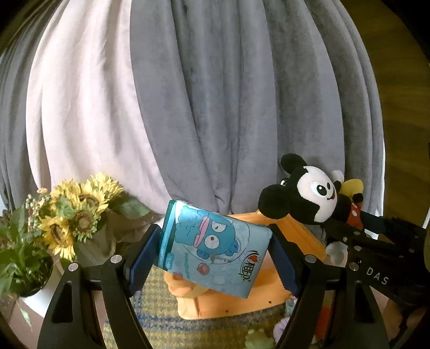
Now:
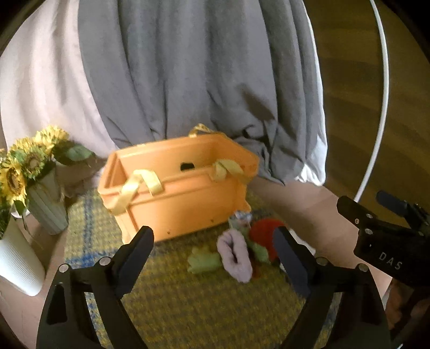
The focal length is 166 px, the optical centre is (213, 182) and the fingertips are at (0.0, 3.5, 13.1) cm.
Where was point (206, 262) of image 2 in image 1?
[261, 345]
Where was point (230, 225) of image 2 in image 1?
[286, 309]
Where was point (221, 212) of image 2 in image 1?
[279, 294]
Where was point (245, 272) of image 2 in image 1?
out of view
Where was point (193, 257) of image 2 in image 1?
[250, 341]
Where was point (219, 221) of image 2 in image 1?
[276, 303]
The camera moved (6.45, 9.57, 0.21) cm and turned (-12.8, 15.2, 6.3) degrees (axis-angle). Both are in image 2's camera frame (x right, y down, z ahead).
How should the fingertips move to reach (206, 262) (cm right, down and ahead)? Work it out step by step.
In image 1: (261, 345)
Lens distortion: too large to triangulate
Estimated depth: about 22.7 cm
Right of the camera: about -1.0 cm
Down from the camera: about 12.0 cm
Offset = (right, down, depth) - fingertips = (-1.0, 12.0, 22.7) - (0.0, 3.5, 13.1) = (-1.0, 8.5, 9.6) cm
Would closing now pinch that exact spot? no
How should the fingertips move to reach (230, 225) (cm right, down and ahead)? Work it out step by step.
In image 1: (286, 309)
Lens distortion: too large to triangulate
Estimated depth: about 31.0 cm
Right of the camera: about 3.3 cm
Down from the camera: about 8.2 cm
Offset = (right, down, depth) - fingertips = (3.3, 8.2, 31.0) - (0.0, 3.5, 13.1) = (3.3, 4.7, 17.9) cm
Would closing now pinch that exact spot? no
